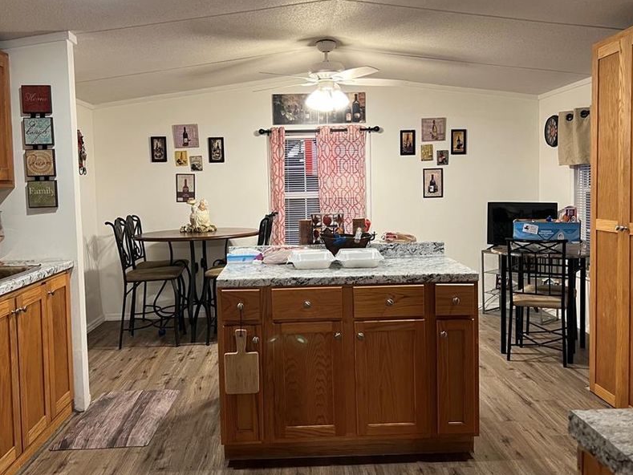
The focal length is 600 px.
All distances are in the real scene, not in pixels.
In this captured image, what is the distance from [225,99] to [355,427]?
13.5 feet

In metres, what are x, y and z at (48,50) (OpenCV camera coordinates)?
(-1.57, -1.10, 3.46)

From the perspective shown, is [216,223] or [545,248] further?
[216,223]

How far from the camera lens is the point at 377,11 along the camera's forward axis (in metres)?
3.71

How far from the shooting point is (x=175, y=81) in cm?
543

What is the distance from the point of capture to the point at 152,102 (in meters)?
6.10

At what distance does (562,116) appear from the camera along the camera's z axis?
5547 millimetres

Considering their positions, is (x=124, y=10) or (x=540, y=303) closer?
(x=124, y=10)

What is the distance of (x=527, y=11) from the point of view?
3.43 metres

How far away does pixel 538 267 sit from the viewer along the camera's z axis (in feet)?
18.7

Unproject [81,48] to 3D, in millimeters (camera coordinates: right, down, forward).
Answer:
(-1520, -1222, 3818)

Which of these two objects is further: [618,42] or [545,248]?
[545,248]

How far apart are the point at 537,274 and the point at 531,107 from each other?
2.35 m

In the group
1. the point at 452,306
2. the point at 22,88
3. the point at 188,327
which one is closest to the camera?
the point at 452,306

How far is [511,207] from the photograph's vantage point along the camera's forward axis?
6.06 meters

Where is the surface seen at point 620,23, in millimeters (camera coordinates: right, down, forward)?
(1802, -1268, 3546)

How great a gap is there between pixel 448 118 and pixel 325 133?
131cm

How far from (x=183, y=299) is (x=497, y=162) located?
3577 mm

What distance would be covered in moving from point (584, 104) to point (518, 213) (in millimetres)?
1204

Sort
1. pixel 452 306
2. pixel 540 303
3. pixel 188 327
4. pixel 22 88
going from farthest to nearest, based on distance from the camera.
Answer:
pixel 188 327
pixel 540 303
pixel 22 88
pixel 452 306

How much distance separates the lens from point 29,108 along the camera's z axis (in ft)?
11.4

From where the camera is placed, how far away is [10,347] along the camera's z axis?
110 inches

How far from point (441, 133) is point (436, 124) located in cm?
11
